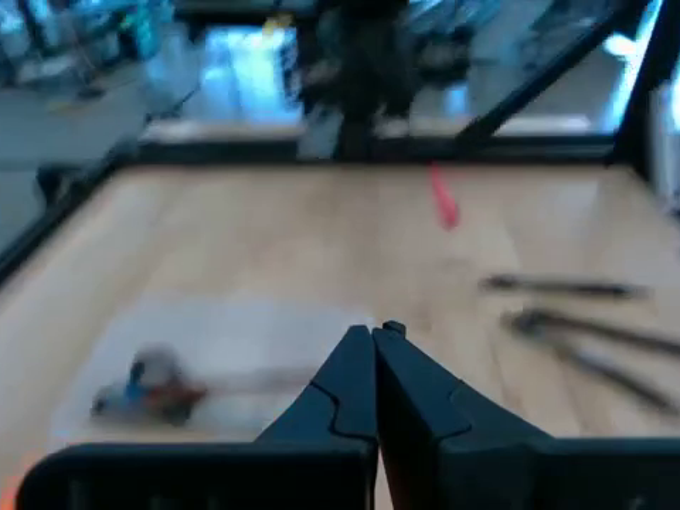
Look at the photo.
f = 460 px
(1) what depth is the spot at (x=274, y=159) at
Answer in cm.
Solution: Approx. 66.5 cm.
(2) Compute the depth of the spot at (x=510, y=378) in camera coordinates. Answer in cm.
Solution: Approx. 36.2 cm.
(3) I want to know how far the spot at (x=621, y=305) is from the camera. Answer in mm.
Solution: Approx. 428 mm.
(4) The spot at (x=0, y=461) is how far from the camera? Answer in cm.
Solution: Approx. 31.0 cm.
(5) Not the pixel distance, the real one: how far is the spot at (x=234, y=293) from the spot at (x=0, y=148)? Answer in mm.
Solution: Approx. 2951 mm.
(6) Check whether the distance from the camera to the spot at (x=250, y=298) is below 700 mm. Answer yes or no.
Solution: Yes.
